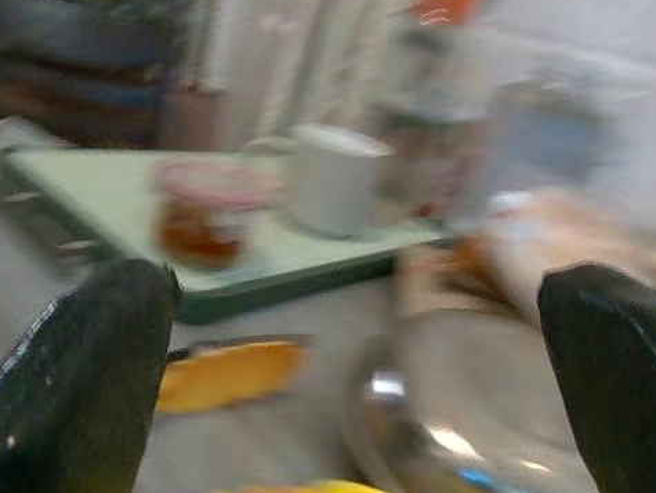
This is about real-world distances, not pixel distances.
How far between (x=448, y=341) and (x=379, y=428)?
0.065 meters

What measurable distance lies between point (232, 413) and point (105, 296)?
0.742ft

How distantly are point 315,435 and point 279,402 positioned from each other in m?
0.029

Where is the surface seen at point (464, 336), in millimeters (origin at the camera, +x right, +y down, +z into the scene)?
(74, 48, 302)

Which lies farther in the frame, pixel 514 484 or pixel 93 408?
pixel 514 484

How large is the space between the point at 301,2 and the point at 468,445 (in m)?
0.872

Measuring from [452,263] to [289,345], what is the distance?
157mm

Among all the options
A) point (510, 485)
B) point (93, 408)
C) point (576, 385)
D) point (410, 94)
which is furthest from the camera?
point (410, 94)

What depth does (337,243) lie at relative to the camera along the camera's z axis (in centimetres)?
50.1

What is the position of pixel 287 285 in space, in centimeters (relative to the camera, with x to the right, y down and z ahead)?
(-3.0, 2.9, 41.6)

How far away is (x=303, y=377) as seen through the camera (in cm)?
33.2

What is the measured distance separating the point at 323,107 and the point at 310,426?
0.682 meters

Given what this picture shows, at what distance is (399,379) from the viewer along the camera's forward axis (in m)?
0.269

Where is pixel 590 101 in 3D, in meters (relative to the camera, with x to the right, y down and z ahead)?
(0.277, -0.153, 0.597)

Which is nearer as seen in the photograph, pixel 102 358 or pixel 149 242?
pixel 102 358

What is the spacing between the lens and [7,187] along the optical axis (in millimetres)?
464

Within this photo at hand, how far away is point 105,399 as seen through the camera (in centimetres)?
6.7

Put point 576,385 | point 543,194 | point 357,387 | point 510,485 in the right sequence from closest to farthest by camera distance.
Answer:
point 576,385
point 510,485
point 357,387
point 543,194

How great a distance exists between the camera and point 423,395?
258 mm

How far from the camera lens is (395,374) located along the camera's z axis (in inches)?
10.76

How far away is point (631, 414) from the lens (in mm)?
72

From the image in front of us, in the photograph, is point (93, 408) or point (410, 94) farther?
point (410, 94)

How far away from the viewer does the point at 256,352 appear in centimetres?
29.3
